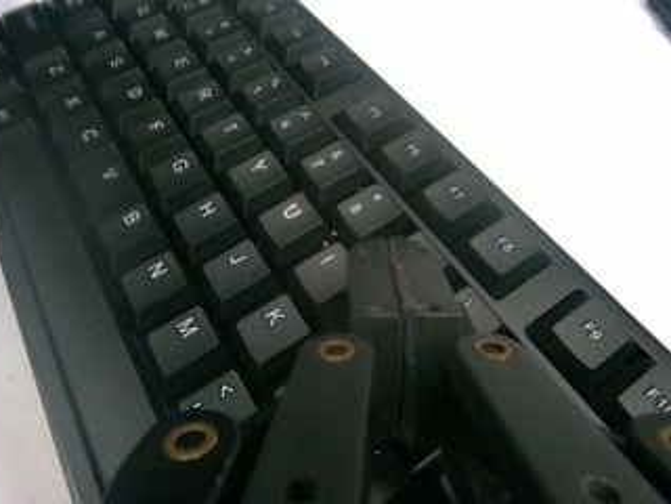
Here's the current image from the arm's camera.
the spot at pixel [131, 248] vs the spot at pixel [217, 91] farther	the spot at pixel [217, 91]
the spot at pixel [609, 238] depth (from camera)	141 millimeters
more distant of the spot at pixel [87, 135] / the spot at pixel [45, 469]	the spot at pixel [87, 135]
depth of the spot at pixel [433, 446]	83 millimeters
